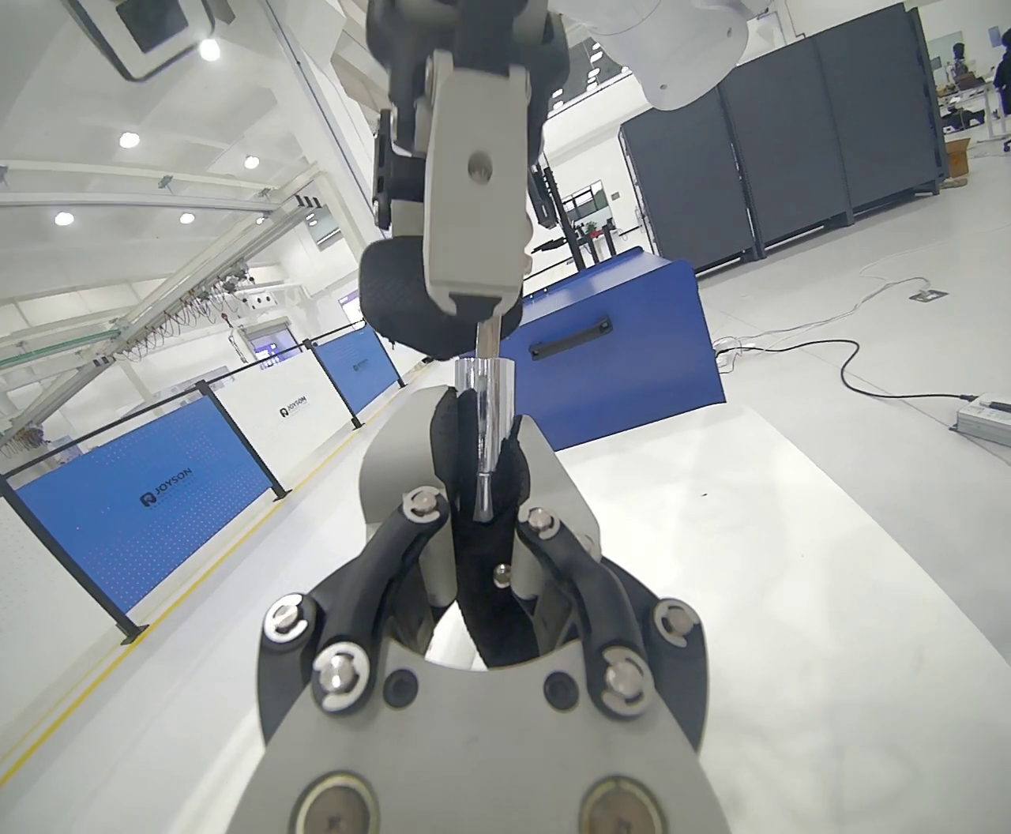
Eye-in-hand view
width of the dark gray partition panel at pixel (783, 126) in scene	77cm
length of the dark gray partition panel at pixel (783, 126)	146cm
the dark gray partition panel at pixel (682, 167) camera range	332cm
